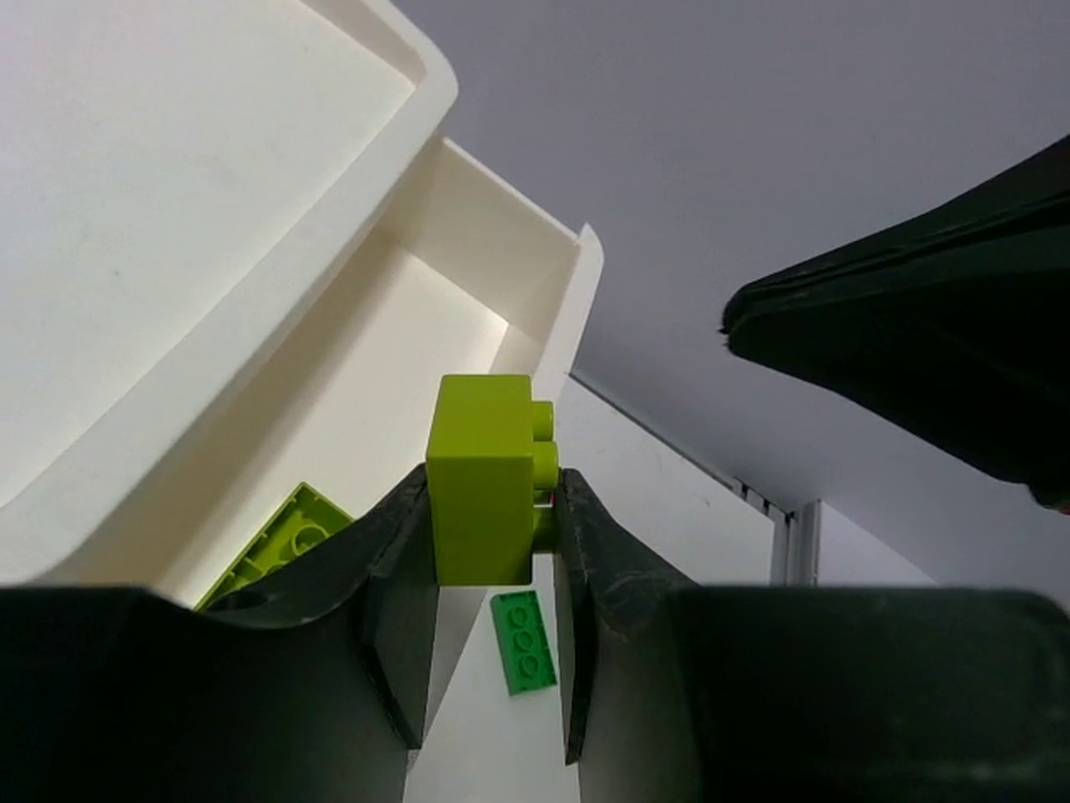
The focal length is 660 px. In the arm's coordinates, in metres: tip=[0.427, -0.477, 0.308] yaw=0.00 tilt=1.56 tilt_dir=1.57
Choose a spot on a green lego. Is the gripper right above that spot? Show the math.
Green lego: pixel (492, 450)
Going straight down, the gripper lands at: (498, 481)
Gap right in the picture ≈ -0.011 m
Gap up in the picture ≈ -0.008 m, after correcting for the viewing angle (in raw pixels, the point is above the landing spot)
Picture right, in the arm's axes = (cos(yaw), sin(yaw)) = (cos(0.00), sin(0.00)) = (1.000, 0.000)
Picture up, in the arm's axes = (-sin(yaw), cos(yaw)) = (0.000, 1.000)
Move = gap right × picture right + gap up × picture up = -0.011 × (1.000, 0.000) + (-0.008) × (0.000, 1.000) = (-0.011, -0.008) m
Target = tip + move = (0.427, -0.477) + (-0.011, -0.008) = (0.416, -0.485) m
Distance to move = √((-0.011)² + (-0.008)²) = 0.014 m
Lined up (within 0.02 m)? 0.014 < 0.02, so yes
